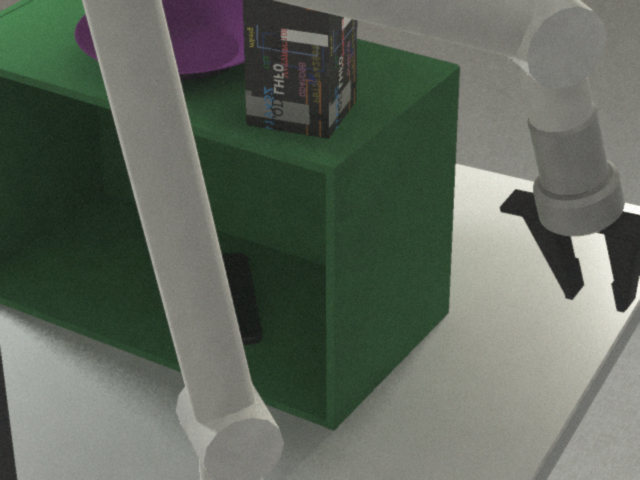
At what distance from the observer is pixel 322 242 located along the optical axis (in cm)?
158.8

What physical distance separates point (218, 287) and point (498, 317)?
1.562ft

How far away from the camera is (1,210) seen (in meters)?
1.580

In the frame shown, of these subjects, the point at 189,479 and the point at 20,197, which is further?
the point at 20,197

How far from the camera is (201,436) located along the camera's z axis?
118.3cm

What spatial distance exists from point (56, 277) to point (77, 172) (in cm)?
13.3

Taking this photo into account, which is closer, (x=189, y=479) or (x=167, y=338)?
(x=189, y=479)

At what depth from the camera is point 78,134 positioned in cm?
165.2

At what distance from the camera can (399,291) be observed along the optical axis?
1433 millimetres

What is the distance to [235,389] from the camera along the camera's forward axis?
3.841 ft

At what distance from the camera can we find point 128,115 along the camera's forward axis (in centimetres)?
103.8

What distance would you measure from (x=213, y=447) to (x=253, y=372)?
28.2 centimetres

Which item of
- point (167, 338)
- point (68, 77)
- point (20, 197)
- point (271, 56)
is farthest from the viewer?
point (20, 197)

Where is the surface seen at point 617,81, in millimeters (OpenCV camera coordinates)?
(660, -352, 3717)

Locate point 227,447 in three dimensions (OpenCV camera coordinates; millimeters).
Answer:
(-65, 146, 1180)

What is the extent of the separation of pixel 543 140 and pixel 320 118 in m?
0.197

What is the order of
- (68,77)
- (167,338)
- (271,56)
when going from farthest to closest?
(167,338) → (68,77) → (271,56)

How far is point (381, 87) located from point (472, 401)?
11.02 inches

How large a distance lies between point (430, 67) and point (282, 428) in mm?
328

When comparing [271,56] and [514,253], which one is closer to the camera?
[271,56]

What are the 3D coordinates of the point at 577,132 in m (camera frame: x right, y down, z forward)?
(0.180, -0.075, 1.171)

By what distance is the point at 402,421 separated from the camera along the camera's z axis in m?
1.408

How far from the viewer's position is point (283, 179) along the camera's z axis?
1.578 meters
